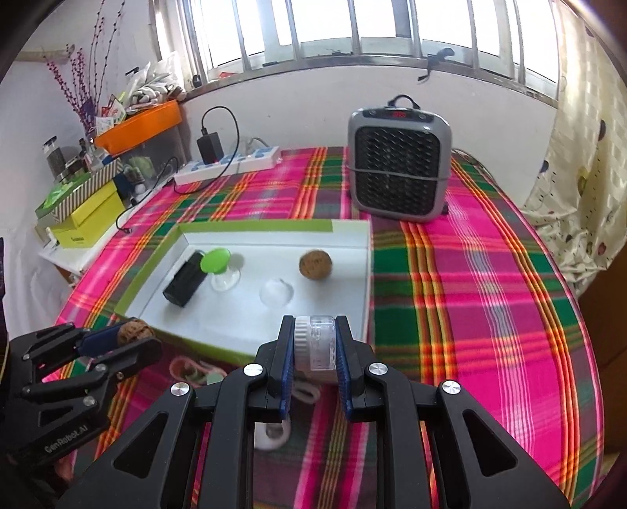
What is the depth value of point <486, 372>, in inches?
~5.4 in

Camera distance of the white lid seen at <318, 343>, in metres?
~0.101 m

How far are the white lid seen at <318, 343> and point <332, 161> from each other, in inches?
~16.3 in

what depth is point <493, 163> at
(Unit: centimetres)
~43.8 cm

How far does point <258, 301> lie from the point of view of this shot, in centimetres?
~21.8 cm

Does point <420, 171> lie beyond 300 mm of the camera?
No

